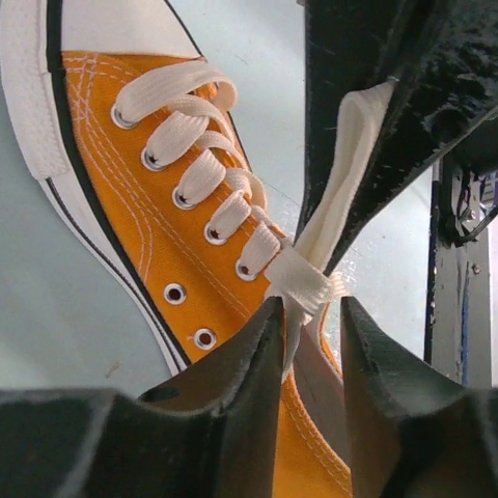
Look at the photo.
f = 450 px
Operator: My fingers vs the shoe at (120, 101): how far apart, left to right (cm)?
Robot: left by 6.2 centimetres
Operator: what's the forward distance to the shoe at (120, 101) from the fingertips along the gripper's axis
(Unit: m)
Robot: 0.051 metres
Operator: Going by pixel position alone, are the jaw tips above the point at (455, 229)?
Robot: no
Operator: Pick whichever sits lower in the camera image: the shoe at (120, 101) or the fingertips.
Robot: the fingertips
